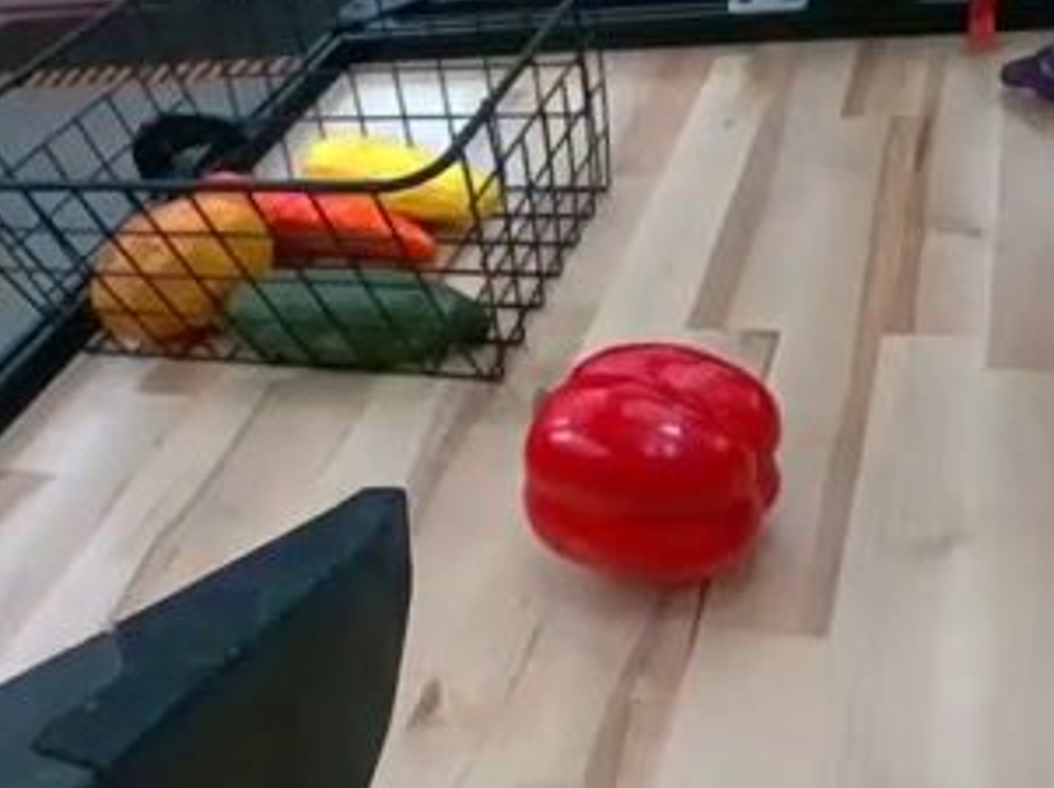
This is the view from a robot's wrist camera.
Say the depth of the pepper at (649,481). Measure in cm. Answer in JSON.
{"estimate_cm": 36.3}
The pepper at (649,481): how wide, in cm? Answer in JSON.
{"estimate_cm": 8.4}
